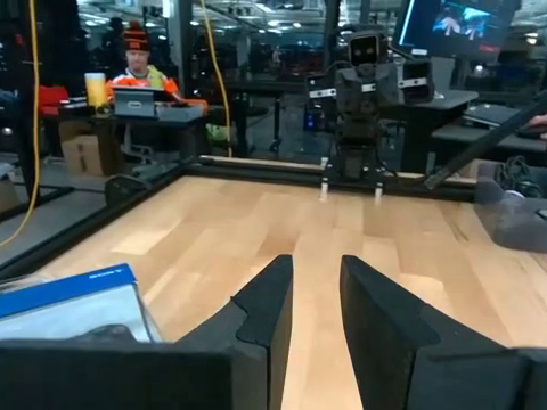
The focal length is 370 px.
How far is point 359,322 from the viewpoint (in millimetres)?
83

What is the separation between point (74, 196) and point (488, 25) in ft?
9.873

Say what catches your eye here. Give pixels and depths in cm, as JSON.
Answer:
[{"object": "person", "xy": [137, 62], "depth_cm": 235.3}]

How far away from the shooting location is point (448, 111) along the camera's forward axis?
40.44 inches

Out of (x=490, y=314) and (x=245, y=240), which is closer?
(x=490, y=314)

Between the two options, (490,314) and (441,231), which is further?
(441,231)

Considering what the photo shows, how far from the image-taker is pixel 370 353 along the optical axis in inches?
2.99

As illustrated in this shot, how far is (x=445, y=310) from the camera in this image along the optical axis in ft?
1.294

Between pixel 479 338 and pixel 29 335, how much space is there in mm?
317

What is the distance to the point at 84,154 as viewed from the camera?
3470 mm

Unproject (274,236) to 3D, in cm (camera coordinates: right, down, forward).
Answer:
(0.1, 4.7, 55.4)

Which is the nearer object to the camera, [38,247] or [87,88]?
[38,247]

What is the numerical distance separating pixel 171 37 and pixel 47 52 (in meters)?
0.968

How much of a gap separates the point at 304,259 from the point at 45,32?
3.261 m

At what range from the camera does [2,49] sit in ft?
6.612

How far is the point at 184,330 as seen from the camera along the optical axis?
36.1 centimetres

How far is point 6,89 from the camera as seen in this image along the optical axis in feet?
6.838

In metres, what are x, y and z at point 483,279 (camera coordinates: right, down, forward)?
(0.263, 0.093, 0.451)
